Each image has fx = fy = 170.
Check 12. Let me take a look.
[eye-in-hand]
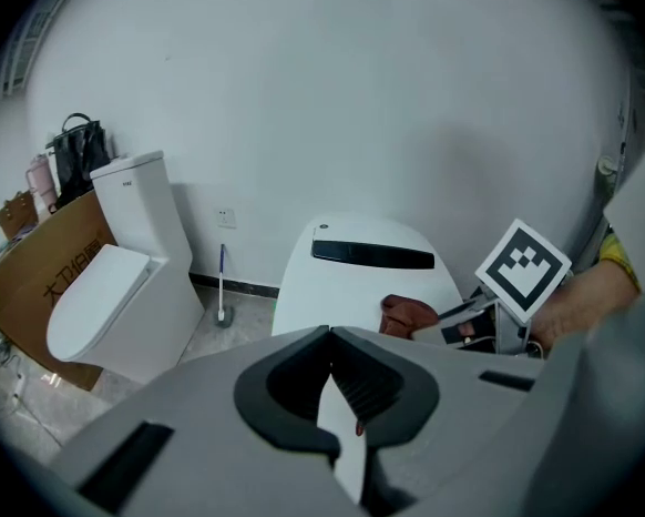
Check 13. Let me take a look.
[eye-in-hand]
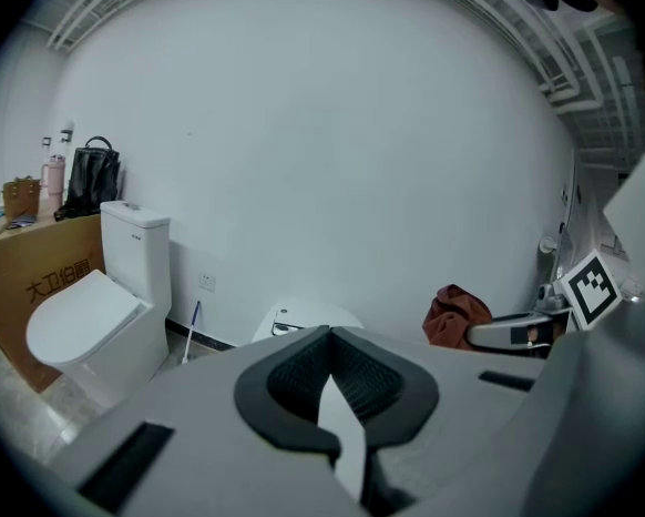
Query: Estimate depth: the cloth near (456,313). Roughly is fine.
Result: ~0.17 m
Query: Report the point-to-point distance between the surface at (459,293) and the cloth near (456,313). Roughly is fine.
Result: ~0.03 m
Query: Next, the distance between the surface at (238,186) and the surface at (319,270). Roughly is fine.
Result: ~0.45 m
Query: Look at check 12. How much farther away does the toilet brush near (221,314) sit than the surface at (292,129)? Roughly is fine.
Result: ~0.30 m
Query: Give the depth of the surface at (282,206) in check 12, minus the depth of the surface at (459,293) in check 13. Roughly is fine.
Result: 0.35 m
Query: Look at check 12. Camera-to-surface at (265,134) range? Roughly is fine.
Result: ~0.40 m
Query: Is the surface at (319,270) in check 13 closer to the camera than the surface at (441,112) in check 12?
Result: no
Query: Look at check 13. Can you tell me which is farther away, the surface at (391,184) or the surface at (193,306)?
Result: the surface at (193,306)
